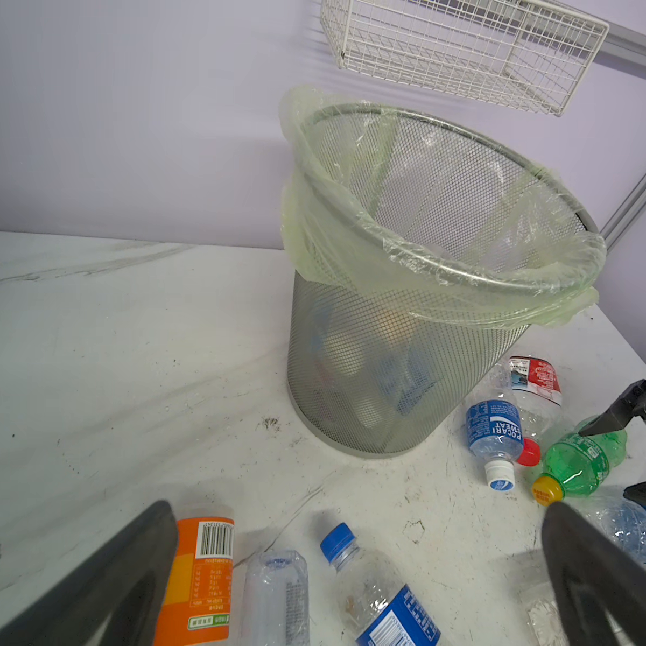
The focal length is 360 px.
To stop the green bottle at pixel x=577, y=463 from being pushed sideways into the orange-label bottle at pixel x=194, y=620, which side of the green bottle at pixel x=577, y=463 should a stopper go on, left or right, as the camera sees it?
Left.
An arrow in the image starts at the orange-label bottle at pixel x=194, y=620 and ends at the green bottle at pixel x=577, y=463. Ignoring vertical movement, which way does it point, left or right?
Right.
By the rule that equal-sized things look smaller with distance, which of two equal-sized objects at these positions would seem smallest, the orange-label bottle at pixel x=194, y=620 or the green bottle at pixel x=577, y=463?
The green bottle.
If this were one lens of a stereo pair, which would show the smaller disparity between left and right images: the green bottle at pixel x=577, y=463 or the orange-label bottle at pixel x=194, y=620?
The green bottle.
